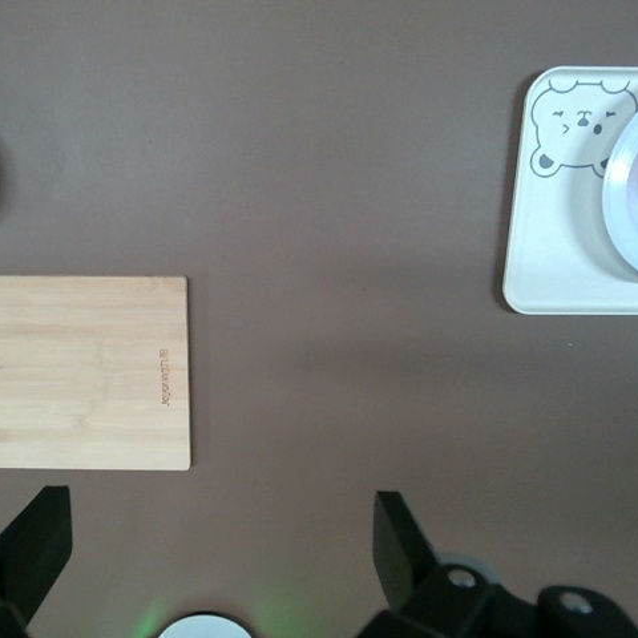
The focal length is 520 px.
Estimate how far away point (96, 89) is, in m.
0.544
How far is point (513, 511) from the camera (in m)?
0.661
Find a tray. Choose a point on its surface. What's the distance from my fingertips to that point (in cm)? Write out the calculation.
Where the fingertips would meet: at (223, 519), depth ≈ 16.4 cm
Tray: at (565, 269), depth ≈ 58.9 cm
Forward = object depth - fingertip depth = 58.9 - 16.4 = 42.5 cm
Right of the fingertips ≈ 36.7 cm
Down from the fingertips ≈ -12.6 cm
Distance = √(forward² + right² + down²) = √(42.5² + 36.7² + (-12.6)²) = 57.5 cm
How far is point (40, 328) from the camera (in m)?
0.590
